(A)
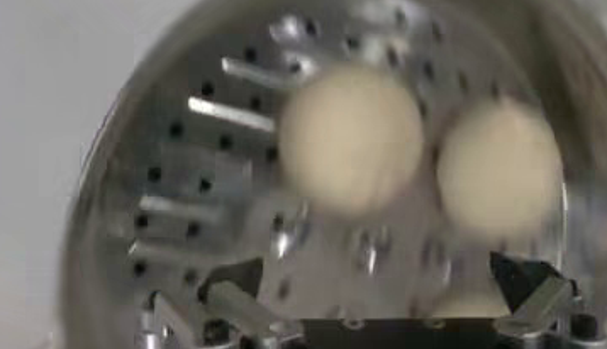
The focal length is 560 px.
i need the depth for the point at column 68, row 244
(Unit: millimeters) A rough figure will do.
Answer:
241
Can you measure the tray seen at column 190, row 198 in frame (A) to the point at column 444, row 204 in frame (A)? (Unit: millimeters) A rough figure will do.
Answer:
142
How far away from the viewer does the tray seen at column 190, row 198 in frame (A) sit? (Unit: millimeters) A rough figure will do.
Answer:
283
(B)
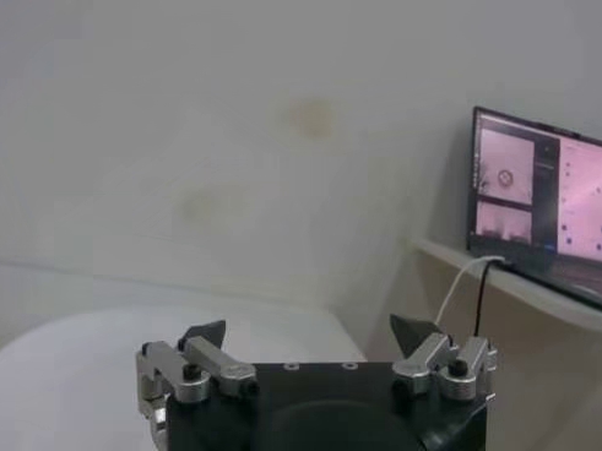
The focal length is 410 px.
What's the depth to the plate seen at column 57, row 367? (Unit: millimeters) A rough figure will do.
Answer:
370
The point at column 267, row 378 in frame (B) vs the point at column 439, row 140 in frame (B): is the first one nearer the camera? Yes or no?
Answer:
yes
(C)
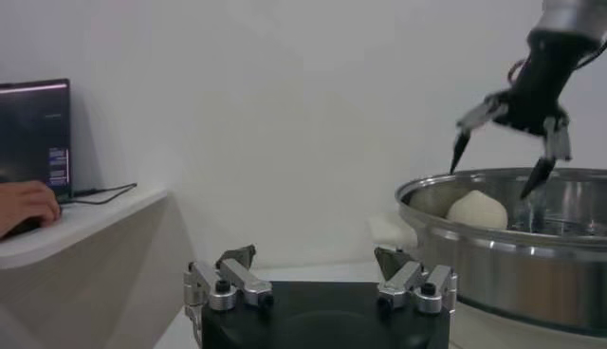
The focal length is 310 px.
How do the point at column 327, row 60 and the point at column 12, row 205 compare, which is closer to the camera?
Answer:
point at column 12, row 205
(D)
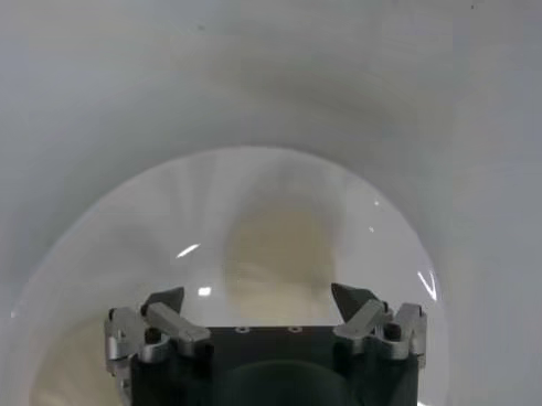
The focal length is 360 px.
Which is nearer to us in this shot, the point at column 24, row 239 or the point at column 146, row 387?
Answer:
point at column 146, row 387
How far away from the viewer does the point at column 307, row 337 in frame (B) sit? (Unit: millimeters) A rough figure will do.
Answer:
598
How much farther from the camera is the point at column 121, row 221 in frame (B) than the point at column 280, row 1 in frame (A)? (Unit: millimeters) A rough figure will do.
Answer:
357
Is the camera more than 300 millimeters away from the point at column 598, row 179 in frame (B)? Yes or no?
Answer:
yes
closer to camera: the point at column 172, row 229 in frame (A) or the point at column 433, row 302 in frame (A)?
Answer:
point at column 172, row 229 in frame (A)
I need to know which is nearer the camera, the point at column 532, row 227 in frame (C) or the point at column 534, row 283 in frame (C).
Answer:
point at column 534, row 283 in frame (C)
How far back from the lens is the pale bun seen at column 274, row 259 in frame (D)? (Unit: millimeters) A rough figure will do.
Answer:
263
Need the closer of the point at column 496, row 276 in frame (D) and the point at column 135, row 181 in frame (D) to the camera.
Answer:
point at column 135, row 181 in frame (D)
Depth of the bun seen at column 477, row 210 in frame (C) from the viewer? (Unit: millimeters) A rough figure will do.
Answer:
422
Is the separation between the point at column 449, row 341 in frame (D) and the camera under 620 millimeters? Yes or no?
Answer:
yes
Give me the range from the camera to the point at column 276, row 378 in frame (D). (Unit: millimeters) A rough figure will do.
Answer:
131
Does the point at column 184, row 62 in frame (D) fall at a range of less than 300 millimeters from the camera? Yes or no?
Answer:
yes
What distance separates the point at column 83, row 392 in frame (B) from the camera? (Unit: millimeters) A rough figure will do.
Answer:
349
